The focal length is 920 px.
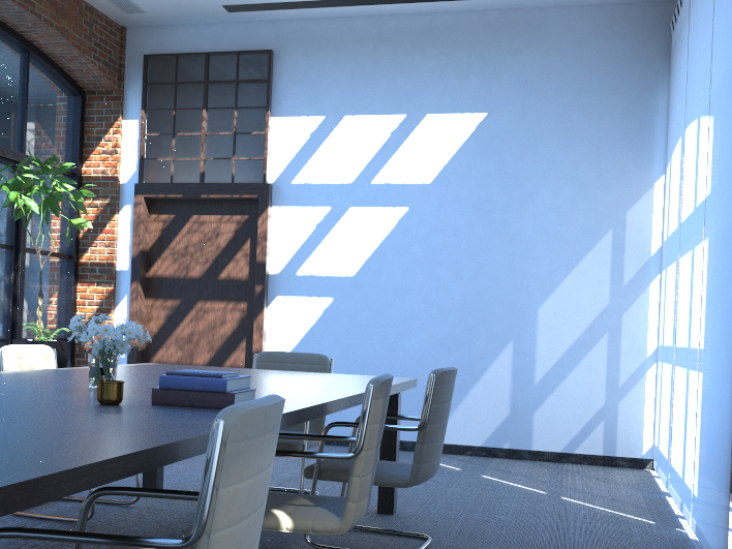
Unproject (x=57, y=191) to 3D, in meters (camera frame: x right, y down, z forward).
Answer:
(-2.80, -0.75, 8.26)

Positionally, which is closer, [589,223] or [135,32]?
[589,223]

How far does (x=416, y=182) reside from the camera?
8.46 m

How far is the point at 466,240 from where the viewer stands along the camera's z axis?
8329 mm

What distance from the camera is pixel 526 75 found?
8.32 meters

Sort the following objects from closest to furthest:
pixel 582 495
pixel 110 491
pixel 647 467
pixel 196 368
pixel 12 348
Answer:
1. pixel 110 491
2. pixel 12 348
3. pixel 196 368
4. pixel 582 495
5. pixel 647 467

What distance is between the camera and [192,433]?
2292 mm

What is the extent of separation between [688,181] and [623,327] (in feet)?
6.56

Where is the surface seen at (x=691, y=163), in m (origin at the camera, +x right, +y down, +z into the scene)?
(2.13, -0.72, 6.17)

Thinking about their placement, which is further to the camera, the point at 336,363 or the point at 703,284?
the point at 336,363

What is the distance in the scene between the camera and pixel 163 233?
29.7ft

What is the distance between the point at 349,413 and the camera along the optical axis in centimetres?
845

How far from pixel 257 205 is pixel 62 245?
1.99 m

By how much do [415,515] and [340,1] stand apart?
18.4ft

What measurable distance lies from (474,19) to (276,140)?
2.11 meters

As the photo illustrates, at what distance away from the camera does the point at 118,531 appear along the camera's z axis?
181 inches

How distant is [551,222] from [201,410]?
18.9ft

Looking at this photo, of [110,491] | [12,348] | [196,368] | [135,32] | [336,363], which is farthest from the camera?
[135,32]

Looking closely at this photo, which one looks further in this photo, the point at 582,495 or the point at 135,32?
the point at 135,32

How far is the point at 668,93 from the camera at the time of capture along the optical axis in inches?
316

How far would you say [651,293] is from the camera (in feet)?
26.1

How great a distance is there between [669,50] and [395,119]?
2.41 meters

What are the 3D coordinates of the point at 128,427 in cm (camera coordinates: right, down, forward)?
(-62, 40, 236)
